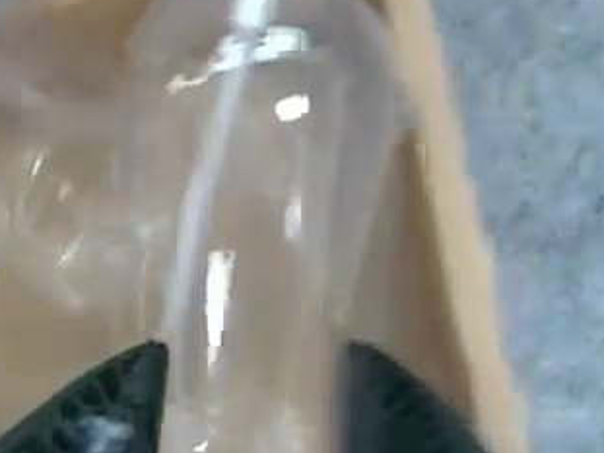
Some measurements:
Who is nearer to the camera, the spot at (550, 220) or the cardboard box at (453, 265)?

the cardboard box at (453, 265)

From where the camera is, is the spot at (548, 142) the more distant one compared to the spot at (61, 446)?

yes

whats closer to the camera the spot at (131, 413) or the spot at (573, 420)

the spot at (131, 413)

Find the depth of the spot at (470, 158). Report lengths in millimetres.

164 mm

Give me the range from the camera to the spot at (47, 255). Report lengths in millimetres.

178 mm

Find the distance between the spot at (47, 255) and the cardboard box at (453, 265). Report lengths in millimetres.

91 mm

